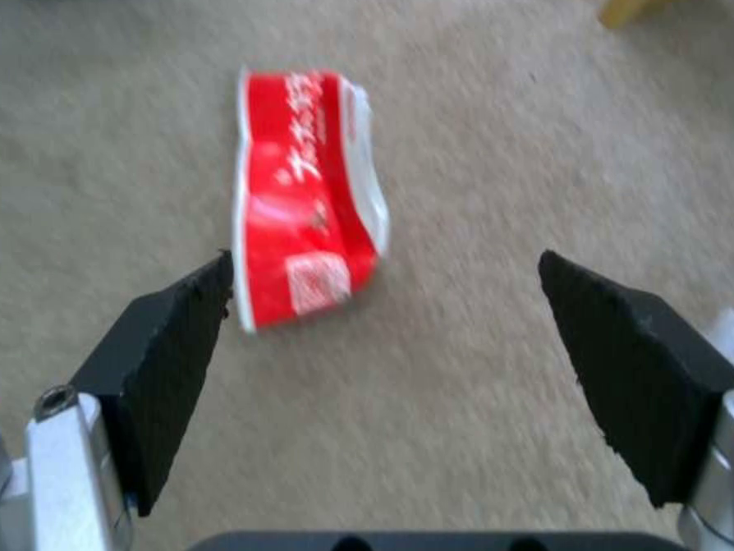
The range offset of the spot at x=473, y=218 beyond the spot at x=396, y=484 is 108 mm.
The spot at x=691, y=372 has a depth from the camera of 74 mm.
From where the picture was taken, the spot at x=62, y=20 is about 313 mm away.
